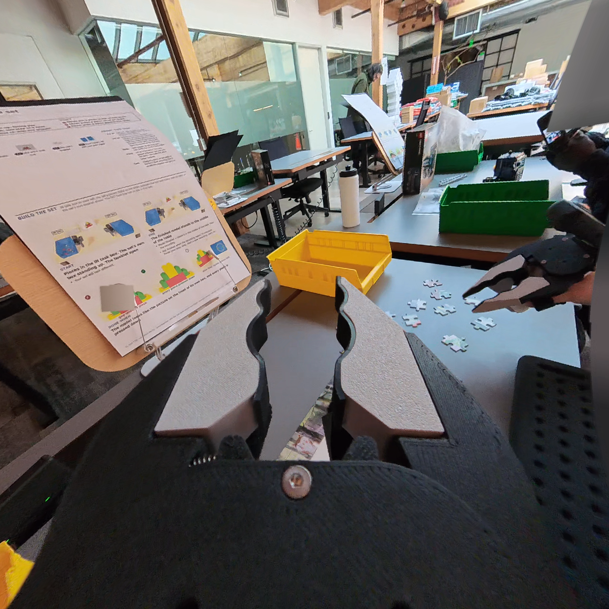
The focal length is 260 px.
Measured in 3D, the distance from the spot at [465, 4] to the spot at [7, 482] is 846.9 centimeters.
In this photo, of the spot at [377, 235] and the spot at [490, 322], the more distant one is the spot at [377, 235].
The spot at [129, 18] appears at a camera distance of 296.2 centimeters.
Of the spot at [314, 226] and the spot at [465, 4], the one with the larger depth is the spot at [465, 4].
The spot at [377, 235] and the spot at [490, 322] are 35.4 centimeters apart.
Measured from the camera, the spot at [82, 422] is 49.5 centimeters away.
